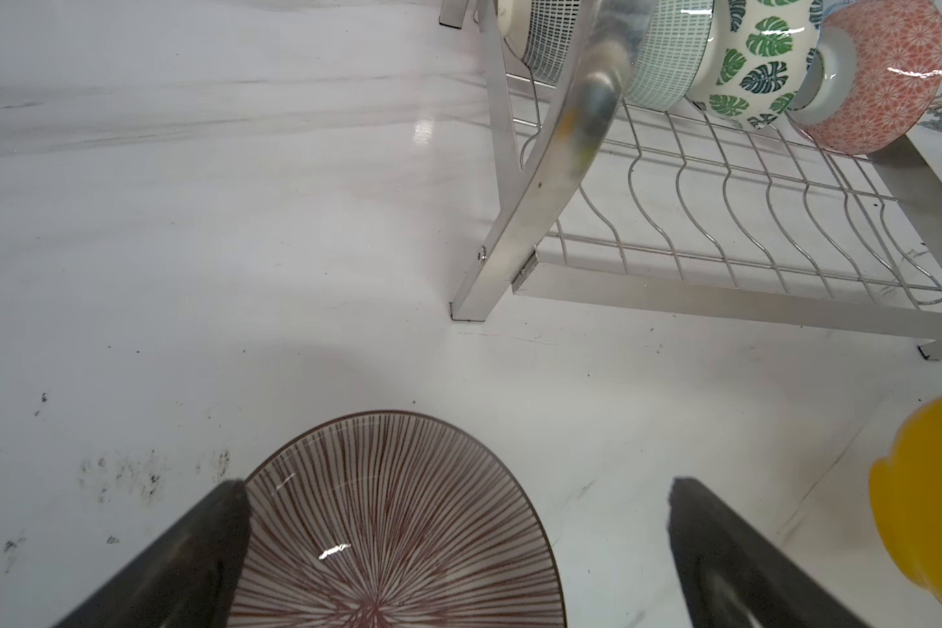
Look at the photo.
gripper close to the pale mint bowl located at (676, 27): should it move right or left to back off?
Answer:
left
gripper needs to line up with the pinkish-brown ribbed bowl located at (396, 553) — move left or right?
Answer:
left
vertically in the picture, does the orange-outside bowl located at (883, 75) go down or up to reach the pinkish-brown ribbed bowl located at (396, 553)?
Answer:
down
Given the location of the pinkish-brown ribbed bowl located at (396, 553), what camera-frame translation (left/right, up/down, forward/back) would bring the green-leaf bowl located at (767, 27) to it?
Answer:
226 mm left, 249 mm down, 112 mm back
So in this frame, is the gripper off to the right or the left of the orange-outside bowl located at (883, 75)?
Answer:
left
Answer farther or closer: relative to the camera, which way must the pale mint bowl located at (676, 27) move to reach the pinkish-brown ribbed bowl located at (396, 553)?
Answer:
closer
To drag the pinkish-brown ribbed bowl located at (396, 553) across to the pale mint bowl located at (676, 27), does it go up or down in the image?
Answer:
up
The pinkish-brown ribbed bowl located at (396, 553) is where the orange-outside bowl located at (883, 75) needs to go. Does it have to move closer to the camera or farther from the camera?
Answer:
closer
